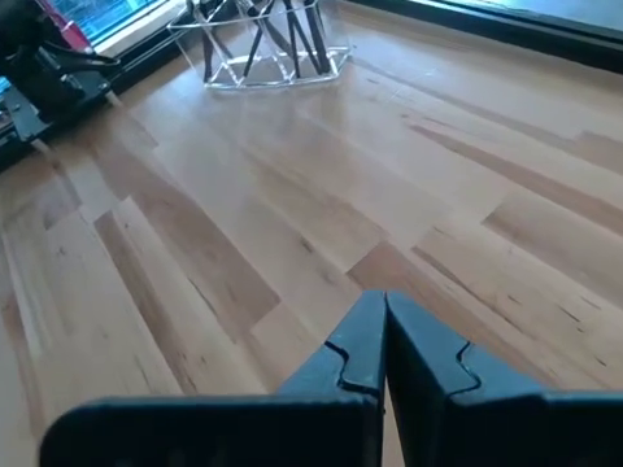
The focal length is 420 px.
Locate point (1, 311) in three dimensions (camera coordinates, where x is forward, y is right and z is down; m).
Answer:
(0.399, -0.275, 0.070)

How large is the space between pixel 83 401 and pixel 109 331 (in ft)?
0.173

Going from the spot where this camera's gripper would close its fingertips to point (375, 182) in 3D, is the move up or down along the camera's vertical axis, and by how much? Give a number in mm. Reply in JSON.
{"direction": "up", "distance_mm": 61}

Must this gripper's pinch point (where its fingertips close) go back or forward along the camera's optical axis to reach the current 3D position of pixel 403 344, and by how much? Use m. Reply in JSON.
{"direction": "back", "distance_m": 0.027}

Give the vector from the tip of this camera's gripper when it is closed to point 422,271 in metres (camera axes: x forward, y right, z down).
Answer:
(0.172, 0.055, 0.007)

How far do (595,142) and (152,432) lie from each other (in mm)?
352

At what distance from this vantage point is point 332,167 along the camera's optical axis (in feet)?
1.206

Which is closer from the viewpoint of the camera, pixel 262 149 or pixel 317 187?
pixel 317 187

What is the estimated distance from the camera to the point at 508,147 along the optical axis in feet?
1.042

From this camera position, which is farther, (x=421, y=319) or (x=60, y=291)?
(x=60, y=291)

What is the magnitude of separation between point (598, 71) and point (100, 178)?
1.638 feet

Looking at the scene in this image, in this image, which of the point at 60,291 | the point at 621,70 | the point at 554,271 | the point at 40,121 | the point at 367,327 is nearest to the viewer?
the point at 367,327

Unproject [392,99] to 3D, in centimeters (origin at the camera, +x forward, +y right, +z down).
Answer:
(39.8, 7.8, -12.8)

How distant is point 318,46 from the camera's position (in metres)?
0.449

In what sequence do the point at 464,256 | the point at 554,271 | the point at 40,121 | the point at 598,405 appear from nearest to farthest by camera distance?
the point at 598,405 → the point at 554,271 → the point at 464,256 → the point at 40,121

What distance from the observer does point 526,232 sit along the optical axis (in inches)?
10.66

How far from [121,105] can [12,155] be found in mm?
147

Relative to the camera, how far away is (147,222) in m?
0.407

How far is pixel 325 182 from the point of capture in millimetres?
361

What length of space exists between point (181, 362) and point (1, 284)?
0.780 feet

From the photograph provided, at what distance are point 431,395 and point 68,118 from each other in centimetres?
62.2

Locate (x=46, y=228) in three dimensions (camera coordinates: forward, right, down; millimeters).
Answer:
(455, -271, -5)

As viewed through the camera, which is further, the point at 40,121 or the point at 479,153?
the point at 40,121

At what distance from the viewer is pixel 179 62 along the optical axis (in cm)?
59.4

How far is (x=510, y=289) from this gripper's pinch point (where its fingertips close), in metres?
0.179

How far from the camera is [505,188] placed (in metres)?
0.297

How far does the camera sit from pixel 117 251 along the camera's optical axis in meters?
0.397
